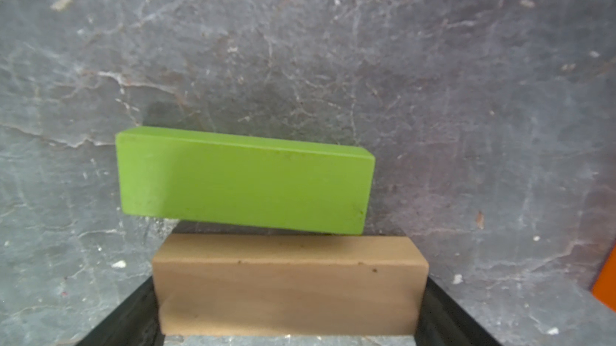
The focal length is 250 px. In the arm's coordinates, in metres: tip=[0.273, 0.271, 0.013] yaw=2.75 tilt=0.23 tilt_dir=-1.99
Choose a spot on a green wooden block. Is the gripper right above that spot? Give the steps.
Green wooden block: at (243, 181)
Where the gripper would land: (291, 292)
Error right in the image ≈ -0.015 m
Error up in the image ≈ 0.045 m
Image right, in the arm's axes = (cos(yaw), sin(yaw)) = (cos(2.75), sin(2.75)) = (-0.924, 0.382)
Image up, in the arm's axes = (-sin(yaw), cos(yaw)) = (-0.382, -0.924)
Move = error right × image right + error up × image up = -0.015 × (-0.924, 0.382) + 0.045 × (-0.382, -0.924) = (-0.003, -0.047) m
Target = tip + move = (0.273, 0.271) + (-0.003, -0.047) = (0.270, 0.224) m
Distance to move = √((-0.003)² + (-0.047)²) = 0.047 m
Lined up (within 0.02 m)? 0.047 ≥ 0.02, so no
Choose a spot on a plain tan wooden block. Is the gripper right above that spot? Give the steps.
Plain tan wooden block: at (288, 284)
Where the gripper would land: (291, 292)
Error right in the image ≈ -0.001 m
Error up in the image ≈ 0.010 m
Image right, in the arm's axes = (cos(yaw), sin(yaw)) = (cos(2.75), sin(2.75)) = (-0.924, 0.382)
Image up, in the arm's axes = (-sin(yaw), cos(yaw)) = (-0.382, -0.924)
Move = error right × image right + error up × image up = -0.001 × (-0.924, 0.382) + 0.010 × (-0.382, -0.924) = (-0.003, -0.010) m
Target = tip + move = (0.273, 0.271) + (-0.003, -0.010) = (0.270, 0.261) m
Distance to move = √((-0.003)² + (-0.010)²) = 0.010 m
Lined up (within 0.02 m)? 0.010 < 0.02, so yes
